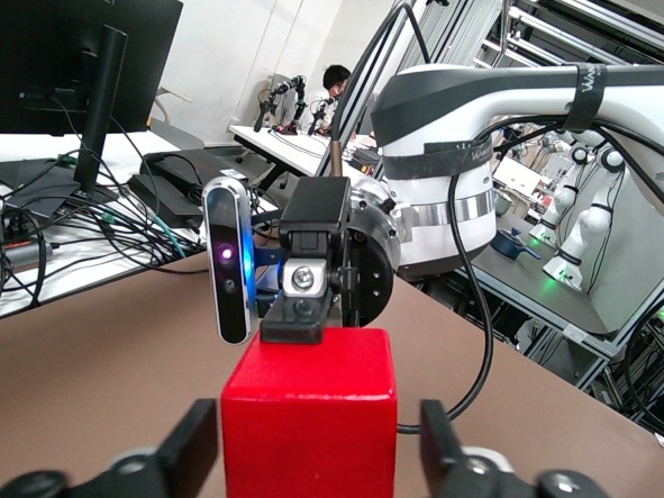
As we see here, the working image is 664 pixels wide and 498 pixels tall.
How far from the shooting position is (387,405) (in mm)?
135

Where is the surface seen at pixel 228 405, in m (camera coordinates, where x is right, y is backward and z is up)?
(-0.032, -0.136, -0.049)

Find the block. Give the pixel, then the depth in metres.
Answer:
(308, 419), 0.137 metres

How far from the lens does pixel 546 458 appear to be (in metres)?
0.819

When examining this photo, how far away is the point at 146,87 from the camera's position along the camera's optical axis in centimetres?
105.3

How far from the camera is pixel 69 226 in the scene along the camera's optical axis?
0.778m

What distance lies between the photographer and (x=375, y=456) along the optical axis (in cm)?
13.7

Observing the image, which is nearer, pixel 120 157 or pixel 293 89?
pixel 120 157

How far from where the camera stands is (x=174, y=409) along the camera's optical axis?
556mm

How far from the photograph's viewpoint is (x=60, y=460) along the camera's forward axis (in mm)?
445

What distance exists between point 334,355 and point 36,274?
66.7 centimetres

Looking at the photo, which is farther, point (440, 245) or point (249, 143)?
point (249, 143)

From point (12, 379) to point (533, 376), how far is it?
43.27 inches

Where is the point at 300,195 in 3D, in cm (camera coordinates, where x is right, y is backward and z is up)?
(-1.5, -20.7, 2.5)

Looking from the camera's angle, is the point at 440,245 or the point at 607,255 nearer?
the point at 440,245

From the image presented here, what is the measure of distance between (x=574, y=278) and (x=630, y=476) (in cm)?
161.3

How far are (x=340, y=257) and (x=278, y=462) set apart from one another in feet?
0.281

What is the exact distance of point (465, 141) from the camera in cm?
35.6
